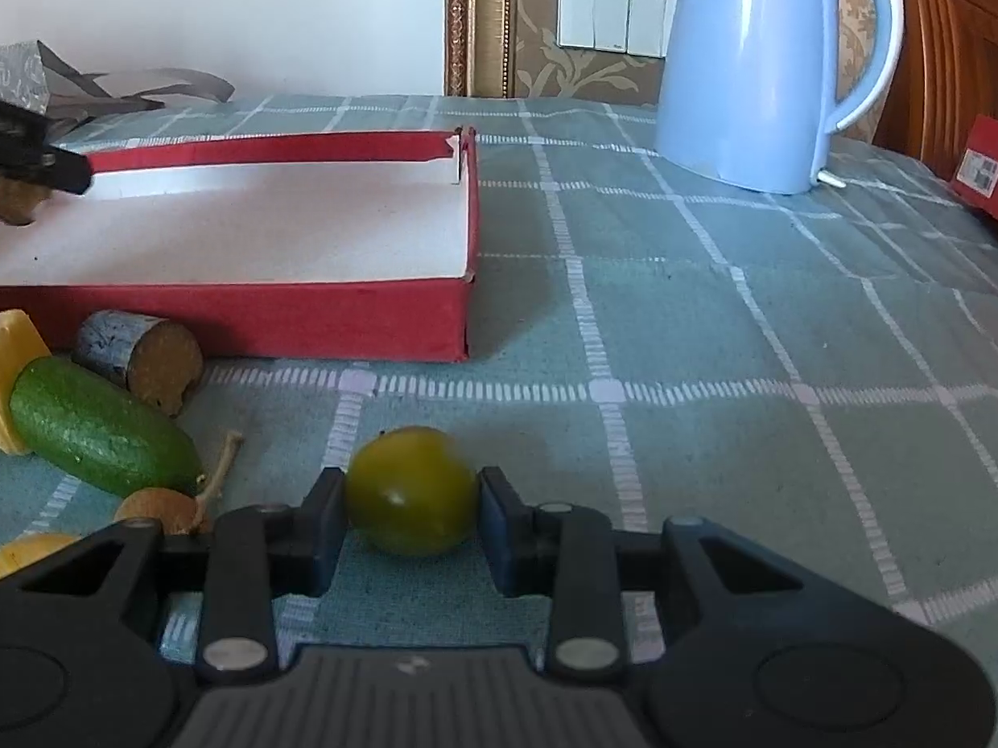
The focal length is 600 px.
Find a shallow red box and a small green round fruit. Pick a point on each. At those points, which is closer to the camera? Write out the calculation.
Shallow red box: at (328, 242), depth ≈ 30.6 cm
Small green round fruit: at (409, 489), depth ≈ 12.6 cm
Comparison: 12.6 < 30.6
Closer: small green round fruit
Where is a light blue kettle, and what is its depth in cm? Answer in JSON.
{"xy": [748, 112], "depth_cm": 38.1}
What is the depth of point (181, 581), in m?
0.09
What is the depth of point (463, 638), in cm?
13.4
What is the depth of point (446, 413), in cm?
20.4
